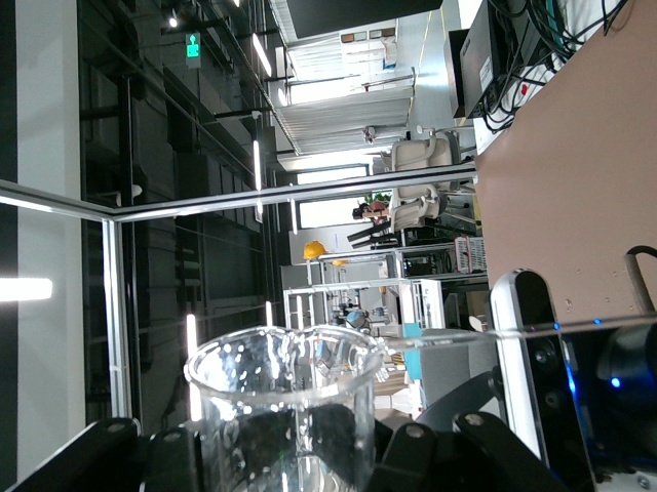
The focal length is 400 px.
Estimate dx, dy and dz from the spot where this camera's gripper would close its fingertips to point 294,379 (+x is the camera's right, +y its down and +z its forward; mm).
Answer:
(-1, -16, -34)

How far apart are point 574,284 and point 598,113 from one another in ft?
0.931

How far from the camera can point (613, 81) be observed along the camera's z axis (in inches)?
20.57

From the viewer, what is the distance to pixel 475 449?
95mm

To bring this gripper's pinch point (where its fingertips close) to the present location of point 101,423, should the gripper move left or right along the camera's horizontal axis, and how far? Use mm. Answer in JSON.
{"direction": "left", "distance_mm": 47}

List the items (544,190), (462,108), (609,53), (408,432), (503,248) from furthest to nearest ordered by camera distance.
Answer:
(462,108)
(503,248)
(544,190)
(609,53)
(408,432)

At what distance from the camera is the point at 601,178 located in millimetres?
572

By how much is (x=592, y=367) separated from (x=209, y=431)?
0.601 feet

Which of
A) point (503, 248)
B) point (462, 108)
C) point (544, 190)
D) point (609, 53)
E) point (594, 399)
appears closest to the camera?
point (594, 399)

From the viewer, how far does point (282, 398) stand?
92 millimetres

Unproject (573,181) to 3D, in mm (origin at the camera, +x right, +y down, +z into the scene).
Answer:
(397, -108, 645)

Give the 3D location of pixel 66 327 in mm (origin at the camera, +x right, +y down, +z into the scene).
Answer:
(-1578, 477, 2346)

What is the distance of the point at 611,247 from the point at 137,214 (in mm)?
1211

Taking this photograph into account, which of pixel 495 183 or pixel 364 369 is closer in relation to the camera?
pixel 364 369

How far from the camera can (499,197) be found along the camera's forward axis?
100.3 cm

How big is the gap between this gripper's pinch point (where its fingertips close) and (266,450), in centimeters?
7.2

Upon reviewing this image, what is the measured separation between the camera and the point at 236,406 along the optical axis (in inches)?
3.60

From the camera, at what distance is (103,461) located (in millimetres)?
90

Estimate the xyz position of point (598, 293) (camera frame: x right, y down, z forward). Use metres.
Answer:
(0.413, 0.071, 0.607)

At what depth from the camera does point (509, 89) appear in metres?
0.887

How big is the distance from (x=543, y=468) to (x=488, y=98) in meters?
0.991

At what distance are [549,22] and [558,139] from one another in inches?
7.51

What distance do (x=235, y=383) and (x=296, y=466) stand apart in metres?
0.036

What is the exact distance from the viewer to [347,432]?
0.098 m

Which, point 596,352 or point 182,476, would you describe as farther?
point 596,352

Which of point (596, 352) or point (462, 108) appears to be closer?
point (596, 352)

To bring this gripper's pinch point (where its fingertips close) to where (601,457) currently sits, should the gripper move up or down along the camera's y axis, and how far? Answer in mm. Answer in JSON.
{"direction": "down", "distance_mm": 39}
